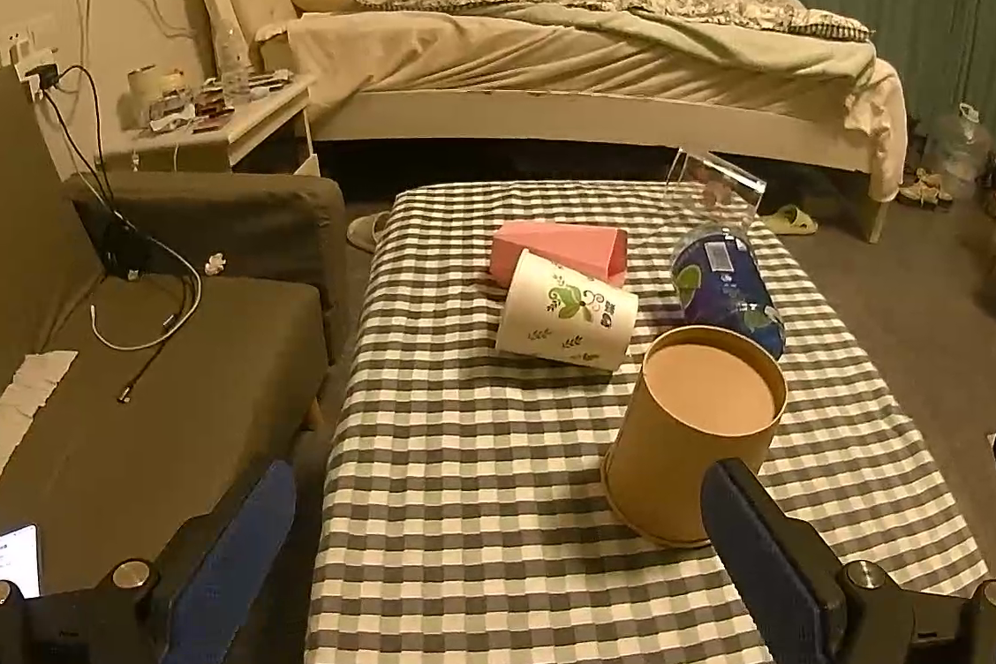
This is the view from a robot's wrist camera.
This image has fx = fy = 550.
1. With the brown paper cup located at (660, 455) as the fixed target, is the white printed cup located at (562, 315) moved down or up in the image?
down
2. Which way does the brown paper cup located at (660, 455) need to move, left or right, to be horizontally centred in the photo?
left
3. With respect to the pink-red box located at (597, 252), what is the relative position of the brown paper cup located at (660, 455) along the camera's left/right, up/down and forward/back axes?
right: 0.4 centimetres, down: 10.8 centimetres, back: 14.4 centimetres
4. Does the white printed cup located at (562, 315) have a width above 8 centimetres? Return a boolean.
false
